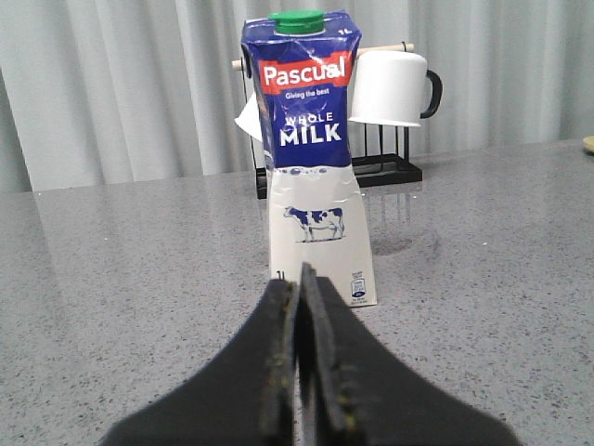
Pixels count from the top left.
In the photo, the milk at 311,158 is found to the right of the gripper.
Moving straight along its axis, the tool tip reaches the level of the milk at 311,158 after 6.8 inches.
